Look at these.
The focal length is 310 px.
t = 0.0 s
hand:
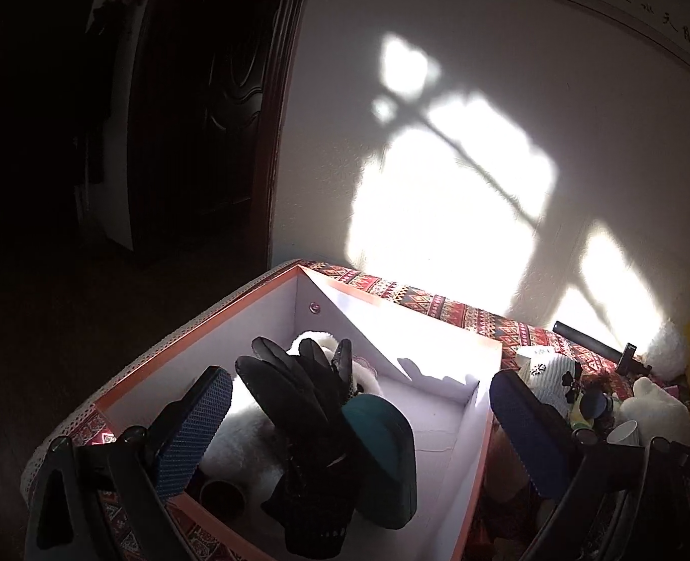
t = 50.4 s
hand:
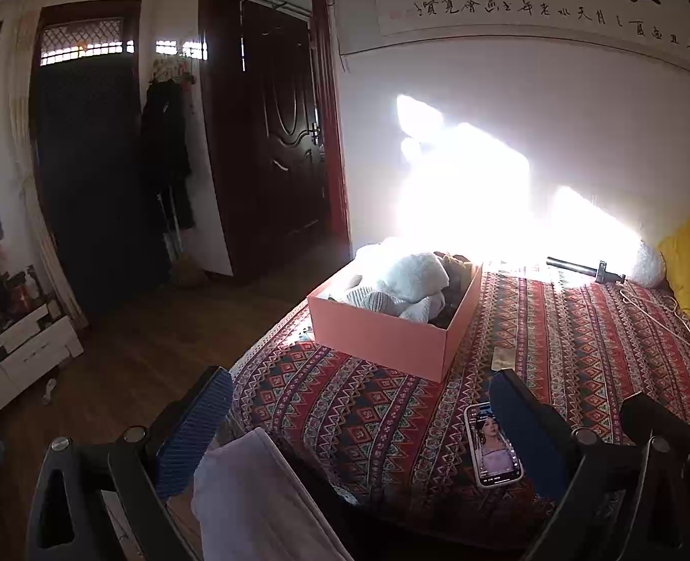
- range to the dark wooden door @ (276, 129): 187 centimetres.
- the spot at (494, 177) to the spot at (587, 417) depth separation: 58 centimetres.
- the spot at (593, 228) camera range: 78 centimetres.
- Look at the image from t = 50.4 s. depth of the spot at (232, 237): 175 centimetres.
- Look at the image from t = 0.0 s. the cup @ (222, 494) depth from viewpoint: 22 centimetres.
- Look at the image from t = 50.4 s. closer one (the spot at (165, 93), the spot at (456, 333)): The spot at (456, 333).
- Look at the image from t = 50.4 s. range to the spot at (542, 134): 76 centimetres.
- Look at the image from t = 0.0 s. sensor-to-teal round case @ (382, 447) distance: 20 centimetres.
